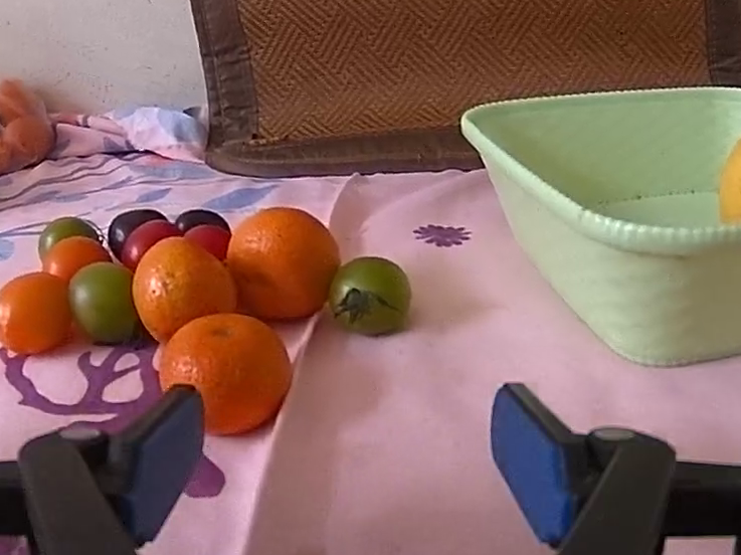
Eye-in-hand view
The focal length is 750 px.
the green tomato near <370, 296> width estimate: 2.7 cm.
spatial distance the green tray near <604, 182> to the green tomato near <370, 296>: 15.9 cm.
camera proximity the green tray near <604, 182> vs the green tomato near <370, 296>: The green tomato.
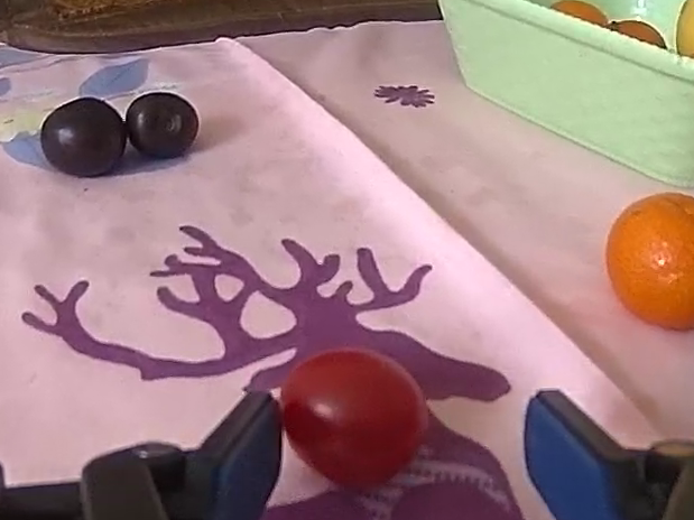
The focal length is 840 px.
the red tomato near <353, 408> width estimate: 2.9 cm.
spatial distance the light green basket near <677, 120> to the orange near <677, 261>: 8.0 cm.
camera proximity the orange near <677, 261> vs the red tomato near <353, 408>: The red tomato.
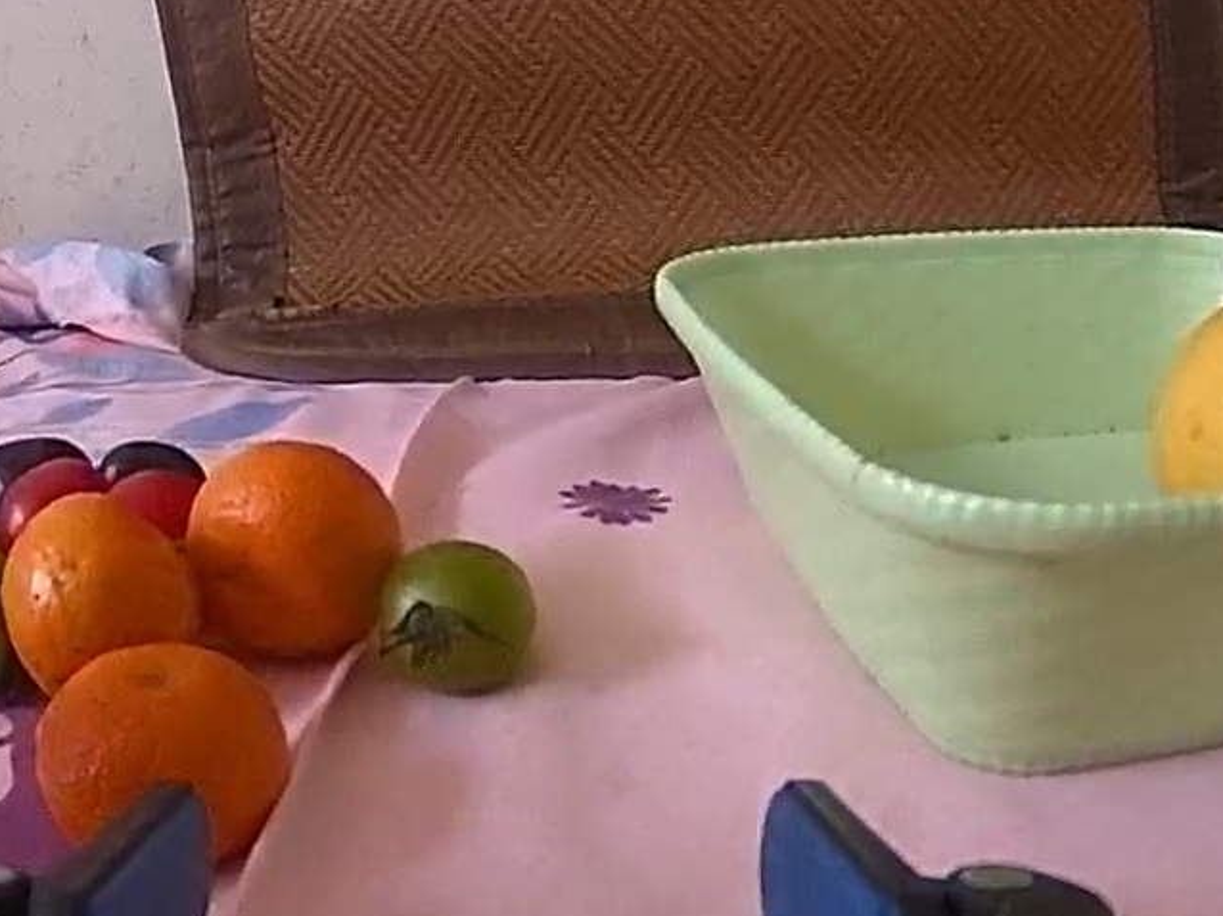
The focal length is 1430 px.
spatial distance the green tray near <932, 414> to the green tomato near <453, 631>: 16.1 cm.
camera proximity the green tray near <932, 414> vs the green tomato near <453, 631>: The green tomato.
